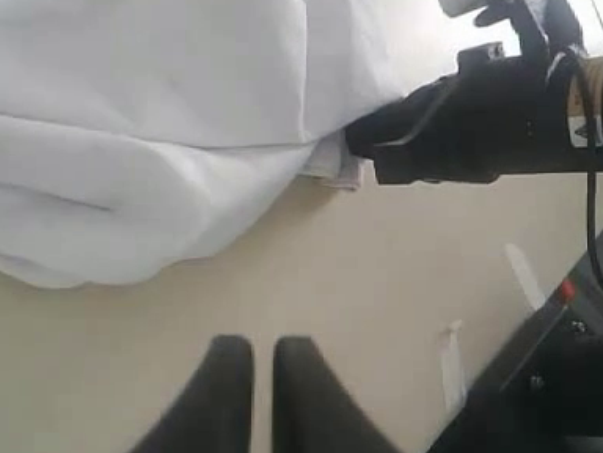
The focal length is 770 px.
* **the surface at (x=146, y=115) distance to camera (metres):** 0.35
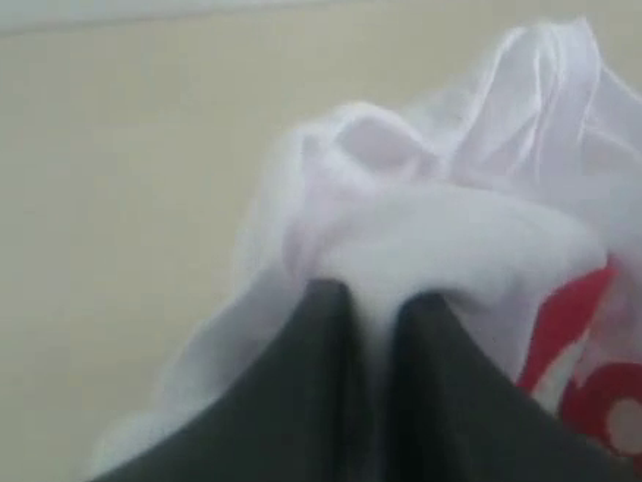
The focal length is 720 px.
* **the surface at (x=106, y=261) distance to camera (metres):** 0.49
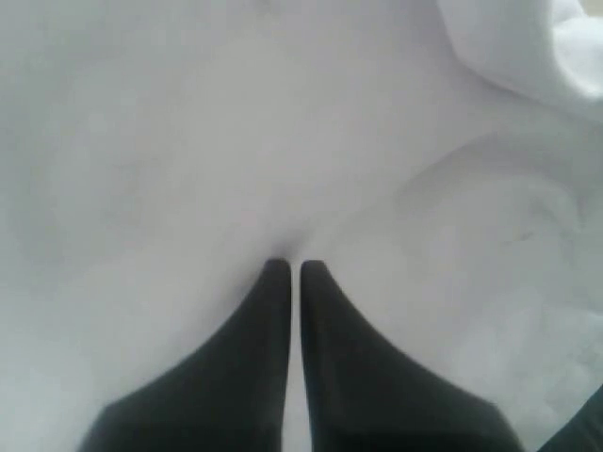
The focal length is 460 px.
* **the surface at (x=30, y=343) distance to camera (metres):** 0.11
